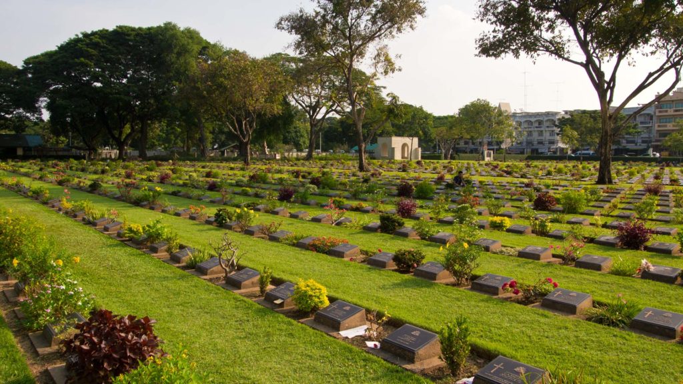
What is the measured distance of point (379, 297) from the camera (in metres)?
6.46

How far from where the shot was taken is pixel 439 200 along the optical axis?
14.8 metres

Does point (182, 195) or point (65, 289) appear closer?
point (65, 289)

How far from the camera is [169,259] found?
8.66m

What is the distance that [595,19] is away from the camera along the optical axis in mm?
22266

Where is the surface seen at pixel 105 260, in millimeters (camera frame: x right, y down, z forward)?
(-4209, 1220, 8406)

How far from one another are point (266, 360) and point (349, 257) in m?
4.24

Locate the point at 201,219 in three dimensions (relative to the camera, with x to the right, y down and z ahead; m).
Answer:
(-3.84, 0.74, 12.87)

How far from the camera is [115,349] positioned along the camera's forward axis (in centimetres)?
386

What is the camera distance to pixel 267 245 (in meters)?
9.77

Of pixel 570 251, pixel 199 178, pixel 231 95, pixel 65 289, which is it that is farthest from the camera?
pixel 231 95

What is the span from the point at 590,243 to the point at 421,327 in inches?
248

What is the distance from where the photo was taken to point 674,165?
1747 inches

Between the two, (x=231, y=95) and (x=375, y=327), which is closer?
(x=375, y=327)

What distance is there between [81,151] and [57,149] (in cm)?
368

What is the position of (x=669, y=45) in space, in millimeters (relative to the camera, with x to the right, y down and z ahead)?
(14901, -6685, 21406)

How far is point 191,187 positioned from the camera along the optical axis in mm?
21375

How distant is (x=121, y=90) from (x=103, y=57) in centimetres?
429

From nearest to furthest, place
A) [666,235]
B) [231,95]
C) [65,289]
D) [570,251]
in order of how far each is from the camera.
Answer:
[65,289]
[570,251]
[666,235]
[231,95]

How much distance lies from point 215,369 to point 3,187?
835 inches

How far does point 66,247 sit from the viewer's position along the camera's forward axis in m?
9.24

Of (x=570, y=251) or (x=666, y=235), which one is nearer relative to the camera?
(x=570, y=251)

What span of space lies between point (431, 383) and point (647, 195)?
630 inches
